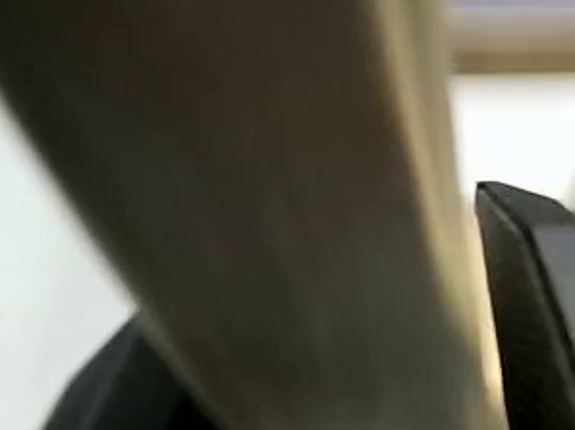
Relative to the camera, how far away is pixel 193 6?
0.131 ft

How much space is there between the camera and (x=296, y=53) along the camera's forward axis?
4.3 centimetres

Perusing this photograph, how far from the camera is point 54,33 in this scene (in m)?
0.040

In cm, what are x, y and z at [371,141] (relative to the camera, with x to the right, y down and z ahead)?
(0.7, -0.6, 4.8)

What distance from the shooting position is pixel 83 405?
0.065 metres

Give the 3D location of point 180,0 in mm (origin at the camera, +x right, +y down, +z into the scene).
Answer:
(-7, -14, 40)

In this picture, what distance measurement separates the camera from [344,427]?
2.48 inches

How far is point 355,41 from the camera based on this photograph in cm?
4.2

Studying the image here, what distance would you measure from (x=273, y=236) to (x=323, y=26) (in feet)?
0.063

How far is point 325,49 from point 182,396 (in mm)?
38

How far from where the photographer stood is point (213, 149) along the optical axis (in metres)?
0.047

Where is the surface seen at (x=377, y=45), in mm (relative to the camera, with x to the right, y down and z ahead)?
(7, -13, 43)

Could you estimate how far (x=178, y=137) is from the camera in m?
0.046

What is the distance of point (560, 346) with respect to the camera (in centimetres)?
5.7
